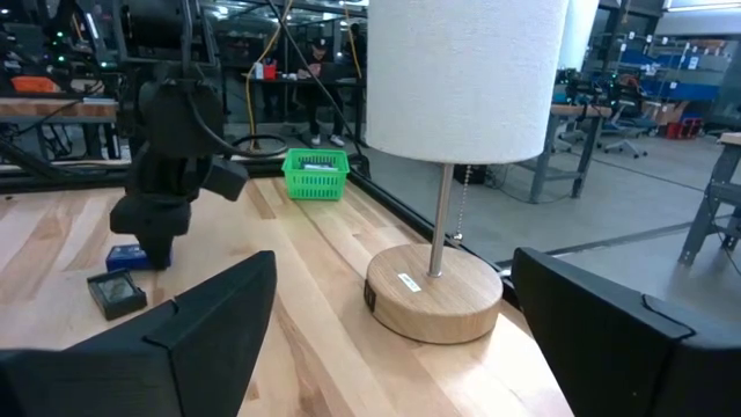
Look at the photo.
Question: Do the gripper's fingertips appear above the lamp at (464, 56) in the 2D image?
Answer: No.

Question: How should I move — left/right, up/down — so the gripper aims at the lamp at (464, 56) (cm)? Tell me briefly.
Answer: Move the gripper 5.5 centimetres right and 6.3 centimetres up.

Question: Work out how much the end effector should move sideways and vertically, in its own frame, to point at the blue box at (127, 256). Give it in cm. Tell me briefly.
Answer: Go 27.1 centimetres left and 13.7 centimetres down.

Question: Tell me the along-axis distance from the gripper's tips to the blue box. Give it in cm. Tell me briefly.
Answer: It's 26.7 centimetres.

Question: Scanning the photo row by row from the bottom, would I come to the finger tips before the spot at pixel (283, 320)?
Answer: No.

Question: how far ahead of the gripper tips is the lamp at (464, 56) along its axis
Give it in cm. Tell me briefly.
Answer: Approximately 17.5 centimetres.

